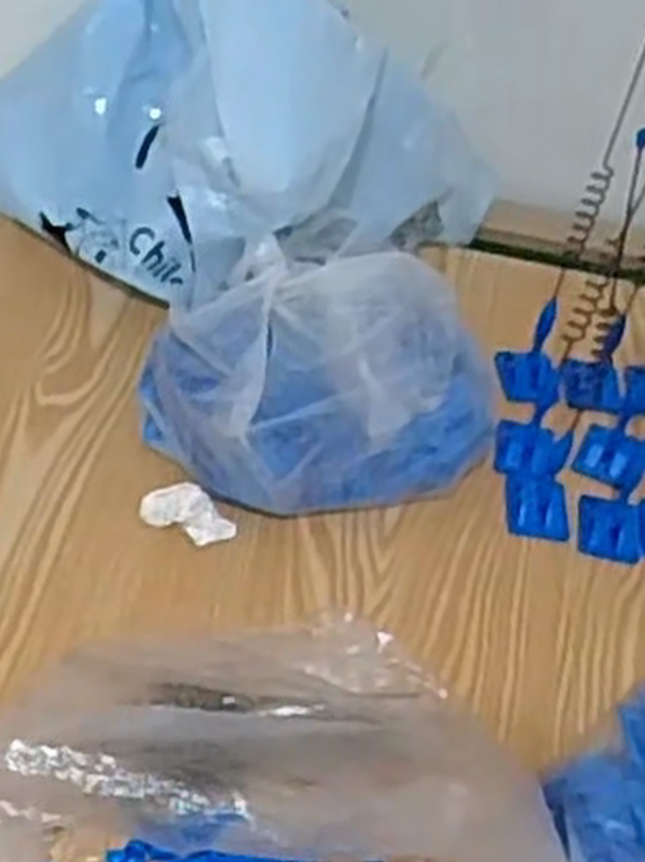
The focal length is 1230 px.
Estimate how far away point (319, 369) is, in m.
0.634
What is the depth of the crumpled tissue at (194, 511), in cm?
66.2
